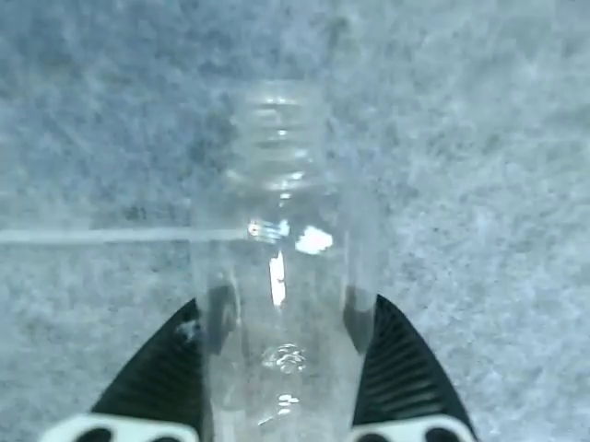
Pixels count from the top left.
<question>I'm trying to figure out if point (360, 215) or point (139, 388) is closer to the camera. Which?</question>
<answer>Point (139, 388).</answer>
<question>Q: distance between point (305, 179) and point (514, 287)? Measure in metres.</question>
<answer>0.069 m.</answer>
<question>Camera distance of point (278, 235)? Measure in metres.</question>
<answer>0.105 m.</answer>
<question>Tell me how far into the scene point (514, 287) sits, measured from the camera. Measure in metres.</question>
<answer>0.119 m.</answer>
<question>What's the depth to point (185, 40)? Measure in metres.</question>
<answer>0.095 m.</answer>
